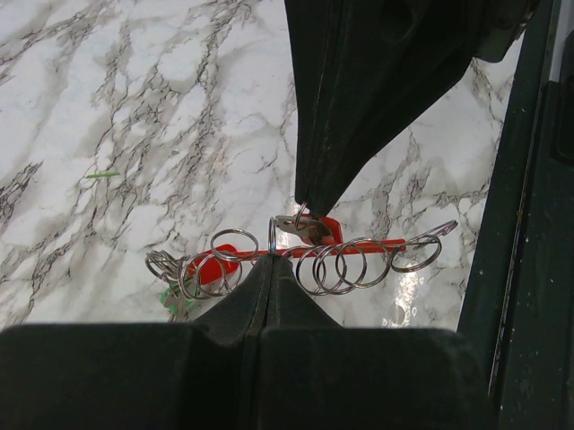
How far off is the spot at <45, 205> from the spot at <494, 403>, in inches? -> Roughly 15.0 in in a straight line.
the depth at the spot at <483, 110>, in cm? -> Approximately 35.7 cm.
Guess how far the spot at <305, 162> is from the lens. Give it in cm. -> It's roughly 12.5 cm from the lens.
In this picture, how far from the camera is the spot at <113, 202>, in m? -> 0.297 m.
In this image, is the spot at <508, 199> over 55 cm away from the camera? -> Nope
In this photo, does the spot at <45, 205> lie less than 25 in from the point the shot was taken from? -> Yep
